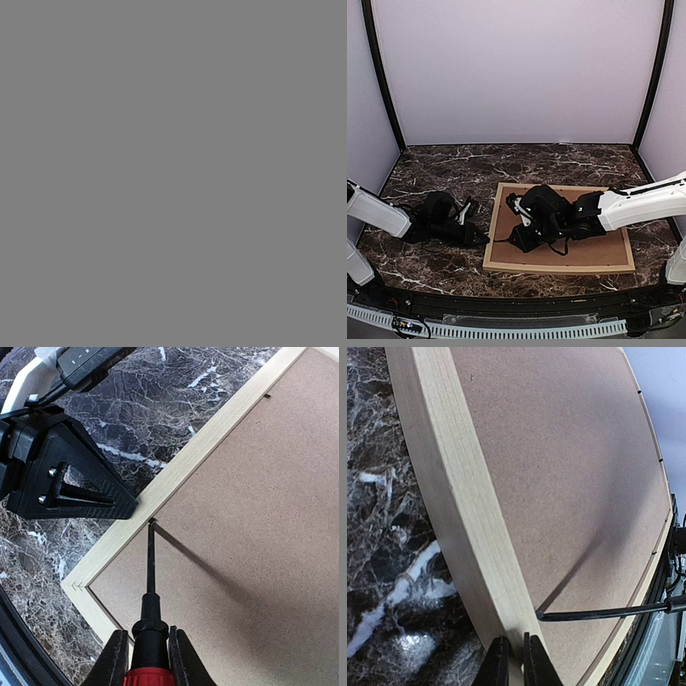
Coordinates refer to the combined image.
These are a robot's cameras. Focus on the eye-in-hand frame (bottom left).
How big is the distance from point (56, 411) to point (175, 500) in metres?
0.118

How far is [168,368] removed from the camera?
228 mm

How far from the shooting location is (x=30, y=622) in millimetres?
206

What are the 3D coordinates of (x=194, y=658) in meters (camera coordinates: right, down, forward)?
(0.008, 0.043, 0.065)

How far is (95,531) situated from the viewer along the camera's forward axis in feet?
0.683

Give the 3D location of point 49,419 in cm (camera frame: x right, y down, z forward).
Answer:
(-7.4, -6.1, 12.9)

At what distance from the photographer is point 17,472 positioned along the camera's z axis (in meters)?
0.121

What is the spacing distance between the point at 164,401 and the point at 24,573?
229mm

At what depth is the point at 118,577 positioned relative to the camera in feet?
0.591

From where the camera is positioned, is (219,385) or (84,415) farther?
(84,415)

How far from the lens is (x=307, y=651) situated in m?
0.134

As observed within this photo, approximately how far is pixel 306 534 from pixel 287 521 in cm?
1.8

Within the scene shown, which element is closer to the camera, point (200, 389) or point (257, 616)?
point (257, 616)

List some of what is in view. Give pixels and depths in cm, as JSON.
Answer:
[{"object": "board", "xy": [267, 523], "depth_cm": 16.4}, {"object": "screwdriver", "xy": [148, 580], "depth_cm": 12.0}]

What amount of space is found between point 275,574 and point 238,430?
0.367 ft

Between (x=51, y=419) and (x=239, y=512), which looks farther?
(x=239, y=512)

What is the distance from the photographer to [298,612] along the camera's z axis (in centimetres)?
14.4

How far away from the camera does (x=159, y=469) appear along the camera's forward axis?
0.205 m
